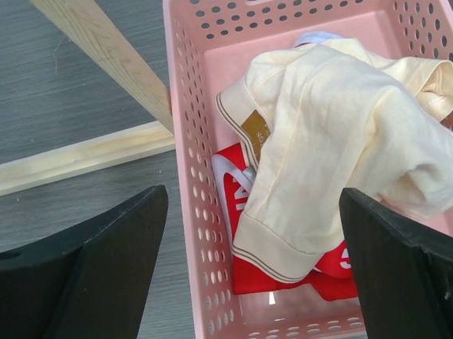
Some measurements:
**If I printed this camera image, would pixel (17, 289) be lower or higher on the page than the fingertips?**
Lower.

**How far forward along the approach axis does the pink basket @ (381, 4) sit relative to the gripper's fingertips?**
About 24.1cm.

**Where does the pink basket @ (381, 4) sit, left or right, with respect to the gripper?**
Right.

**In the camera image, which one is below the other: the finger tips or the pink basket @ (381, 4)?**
The finger tips.

